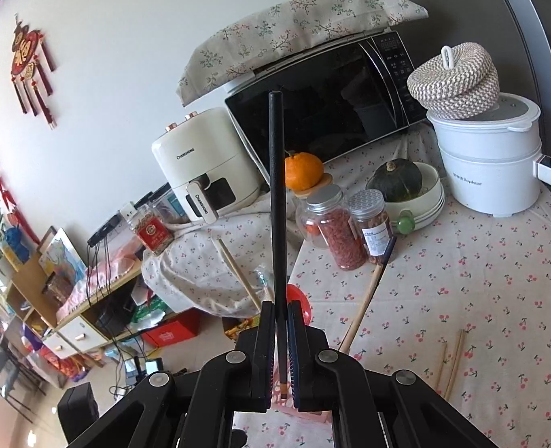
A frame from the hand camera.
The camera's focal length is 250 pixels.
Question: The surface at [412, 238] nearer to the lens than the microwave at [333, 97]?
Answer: Yes

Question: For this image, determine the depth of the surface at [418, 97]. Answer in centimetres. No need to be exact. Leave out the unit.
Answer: 31

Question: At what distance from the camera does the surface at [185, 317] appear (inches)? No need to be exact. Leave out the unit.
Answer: 38

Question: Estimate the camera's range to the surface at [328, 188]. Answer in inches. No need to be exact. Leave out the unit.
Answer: 15

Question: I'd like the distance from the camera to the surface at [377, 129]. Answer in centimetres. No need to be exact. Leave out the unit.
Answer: 53

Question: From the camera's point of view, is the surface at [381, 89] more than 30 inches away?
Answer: No

